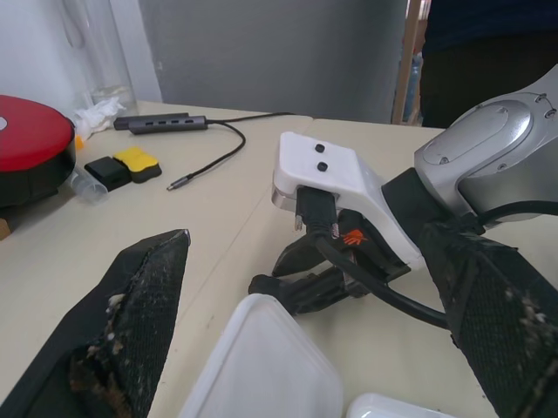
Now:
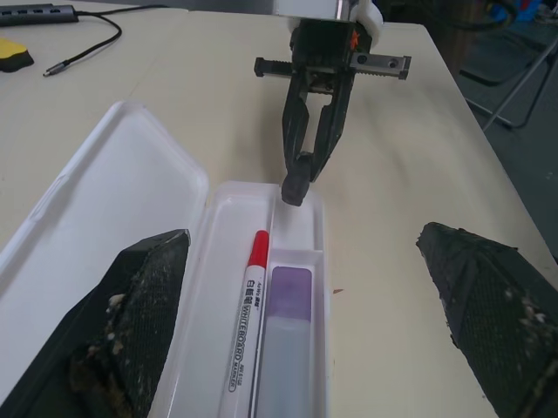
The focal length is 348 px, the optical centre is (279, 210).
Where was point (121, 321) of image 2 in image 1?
on the gripper
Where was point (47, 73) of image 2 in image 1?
[171, 187]
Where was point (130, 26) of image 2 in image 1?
[254, 135]
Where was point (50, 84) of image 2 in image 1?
[172, 197]
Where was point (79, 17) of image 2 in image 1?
[209, 126]
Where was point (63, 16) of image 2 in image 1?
[195, 125]
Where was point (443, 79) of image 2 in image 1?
out of view
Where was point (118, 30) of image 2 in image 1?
[242, 140]
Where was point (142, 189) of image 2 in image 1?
out of view
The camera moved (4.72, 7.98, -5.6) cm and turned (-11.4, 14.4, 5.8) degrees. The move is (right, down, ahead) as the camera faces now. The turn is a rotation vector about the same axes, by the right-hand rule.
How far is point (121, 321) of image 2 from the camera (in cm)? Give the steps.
Match in image 1: it moves with the camera, so can't triangulate
Estimated depth ≈ 6.1 cm
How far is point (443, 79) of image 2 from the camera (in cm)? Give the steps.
Match in image 1: out of view, so can't triangulate
Estimated depth ≈ 43.5 cm
